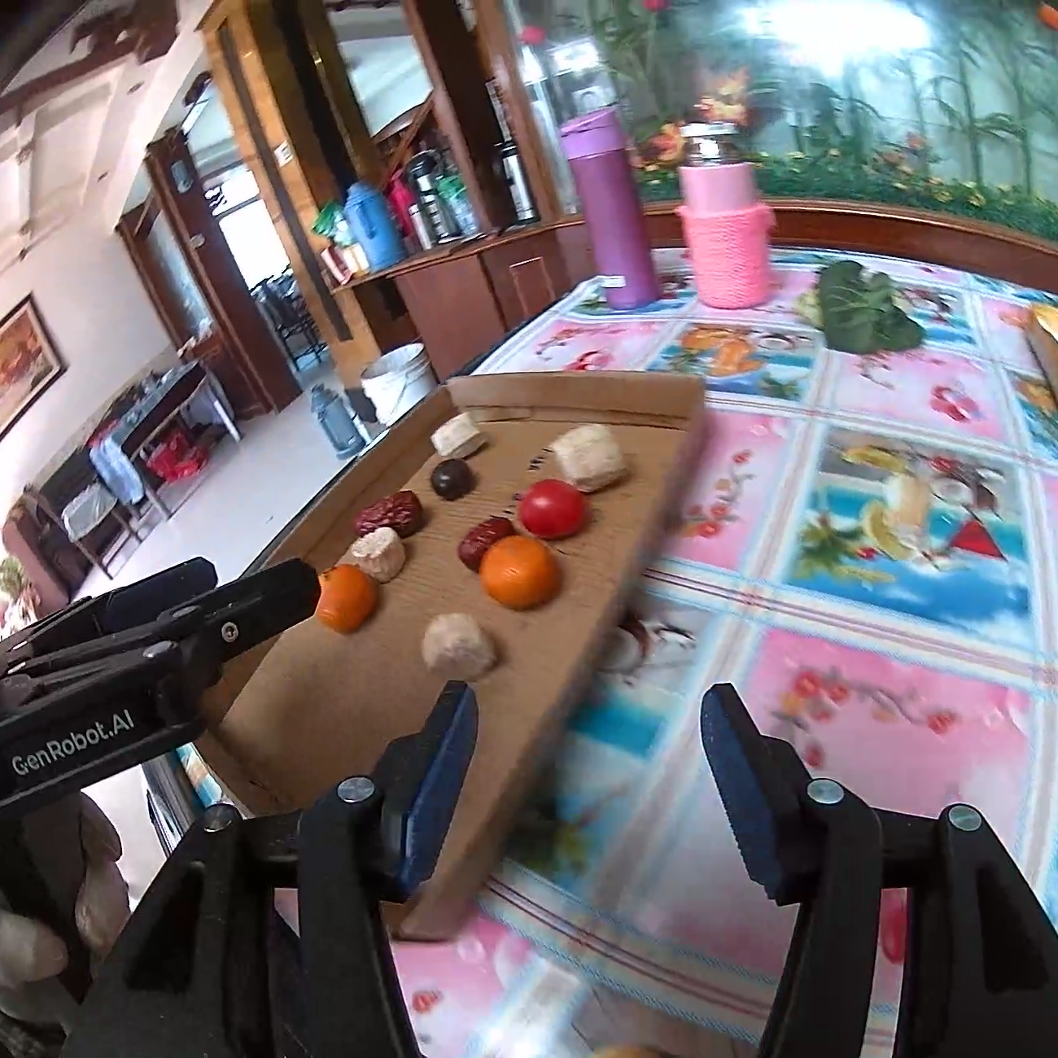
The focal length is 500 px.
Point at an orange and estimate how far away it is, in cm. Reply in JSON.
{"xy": [519, 570], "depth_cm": 21.4}
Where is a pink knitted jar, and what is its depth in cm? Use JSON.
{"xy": [727, 244], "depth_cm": 37.3}
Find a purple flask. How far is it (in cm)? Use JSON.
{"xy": [592, 137], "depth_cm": 34.5}
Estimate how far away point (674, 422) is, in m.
0.297
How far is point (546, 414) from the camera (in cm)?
33.9
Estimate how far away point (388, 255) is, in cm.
146.5
